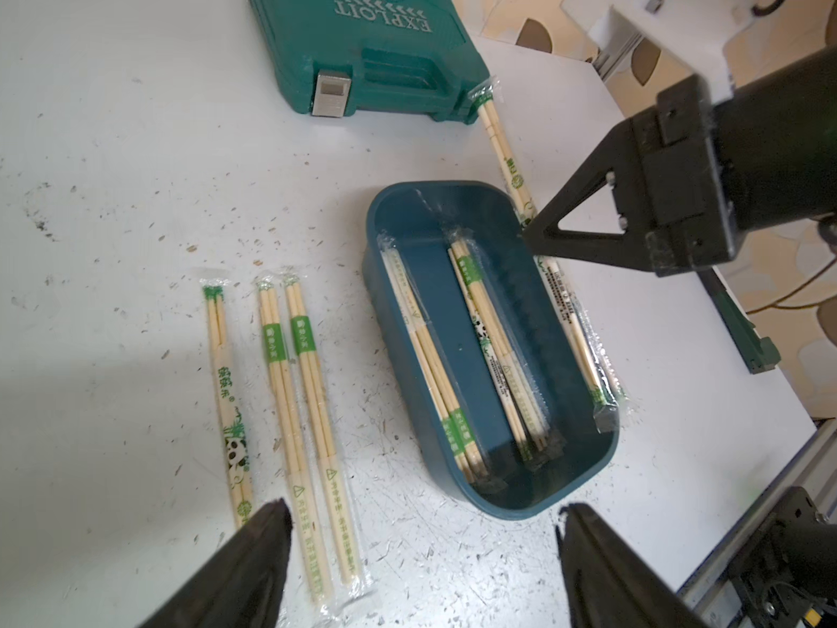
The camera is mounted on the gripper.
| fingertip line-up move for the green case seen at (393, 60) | Left 3.7 cm, up 14.6 cm. |
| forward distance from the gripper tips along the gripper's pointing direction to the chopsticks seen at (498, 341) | 22.6 cm. |
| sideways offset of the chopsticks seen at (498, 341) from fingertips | Right 6.6 cm. |
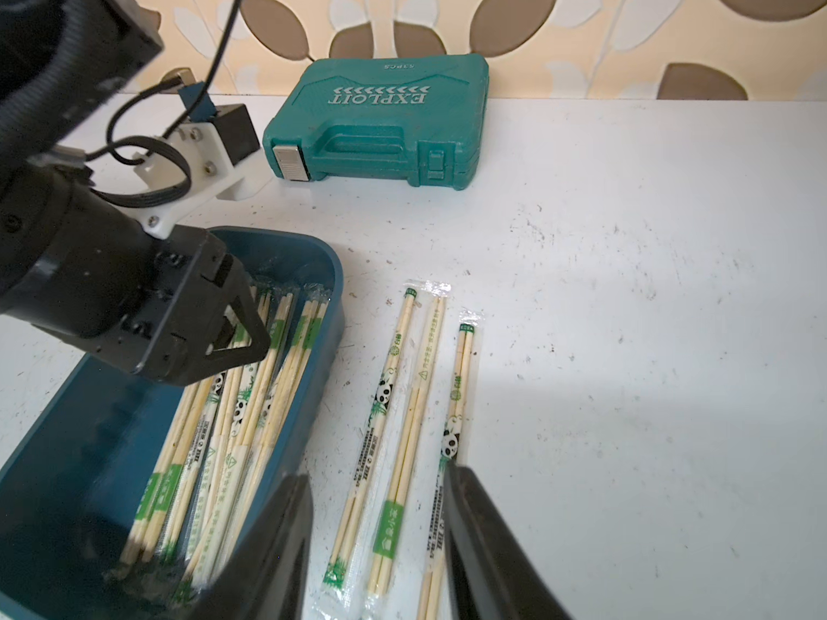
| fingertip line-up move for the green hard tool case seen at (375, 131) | Right 0.4 cm, up 5.2 cm. |
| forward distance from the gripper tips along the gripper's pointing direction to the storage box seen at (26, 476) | 9.0 cm. |
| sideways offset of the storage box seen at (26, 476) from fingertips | Left 21.5 cm. |
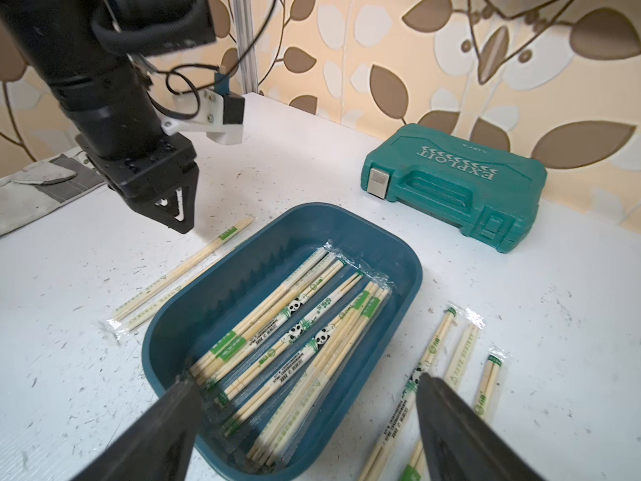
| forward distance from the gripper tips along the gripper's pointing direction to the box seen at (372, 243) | 23.0 cm. |
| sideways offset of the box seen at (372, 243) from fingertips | Right 8.1 cm. |
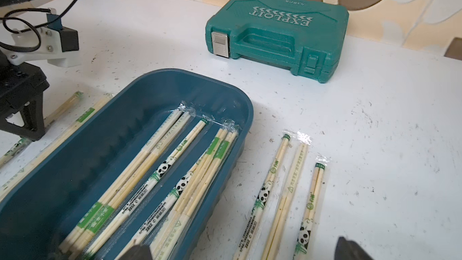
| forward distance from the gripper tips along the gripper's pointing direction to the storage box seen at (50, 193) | 11.5 cm. |
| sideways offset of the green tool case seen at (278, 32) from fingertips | Right 6.9 cm. |
